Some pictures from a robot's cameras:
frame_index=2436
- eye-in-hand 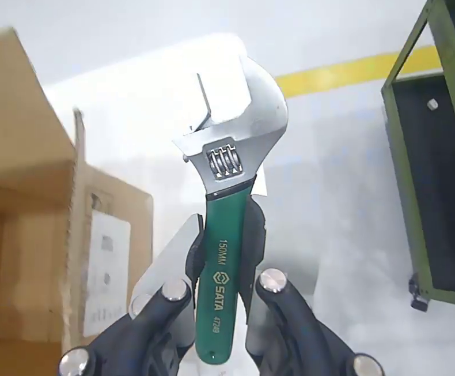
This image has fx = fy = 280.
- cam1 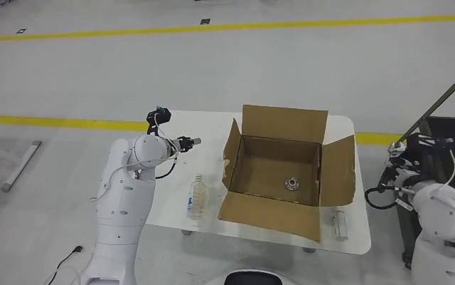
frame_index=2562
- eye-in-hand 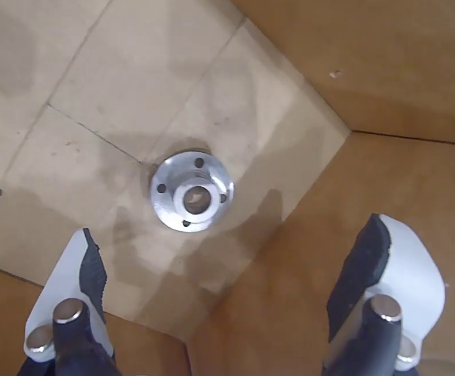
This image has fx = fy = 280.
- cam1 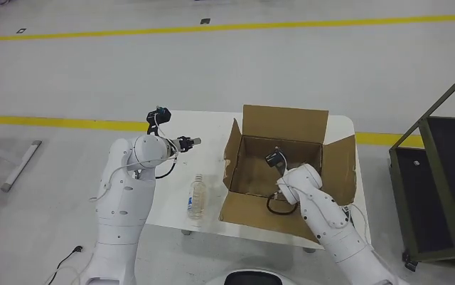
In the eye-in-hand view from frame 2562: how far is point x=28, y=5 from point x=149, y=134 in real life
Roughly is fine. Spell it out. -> eighty-nine millimetres
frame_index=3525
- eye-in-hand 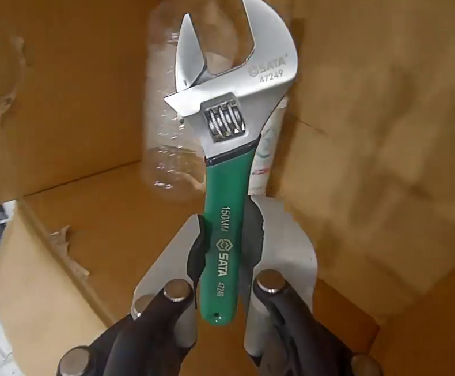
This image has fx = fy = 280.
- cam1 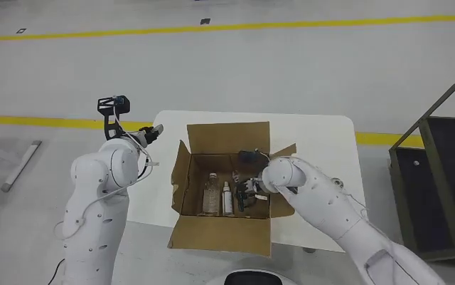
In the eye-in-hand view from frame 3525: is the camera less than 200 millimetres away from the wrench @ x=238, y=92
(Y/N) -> Y
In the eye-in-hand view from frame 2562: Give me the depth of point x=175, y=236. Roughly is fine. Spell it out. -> two hundred seven millimetres
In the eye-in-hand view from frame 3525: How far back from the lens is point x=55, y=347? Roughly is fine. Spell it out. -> one hundred ninety-one millimetres
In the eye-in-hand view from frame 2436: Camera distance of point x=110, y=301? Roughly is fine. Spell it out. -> two hundred ninety-nine millimetres
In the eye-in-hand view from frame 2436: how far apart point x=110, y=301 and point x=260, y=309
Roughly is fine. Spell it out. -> two hundred seventy-six millimetres
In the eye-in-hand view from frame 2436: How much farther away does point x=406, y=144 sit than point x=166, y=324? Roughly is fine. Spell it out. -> seven hundred sixty millimetres
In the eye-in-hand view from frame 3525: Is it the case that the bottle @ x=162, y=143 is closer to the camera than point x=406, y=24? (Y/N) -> N
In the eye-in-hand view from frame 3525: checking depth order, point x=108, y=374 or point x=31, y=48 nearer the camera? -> point x=108, y=374
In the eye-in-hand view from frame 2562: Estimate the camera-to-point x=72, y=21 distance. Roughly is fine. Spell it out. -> one hundred fifty-seven millimetres
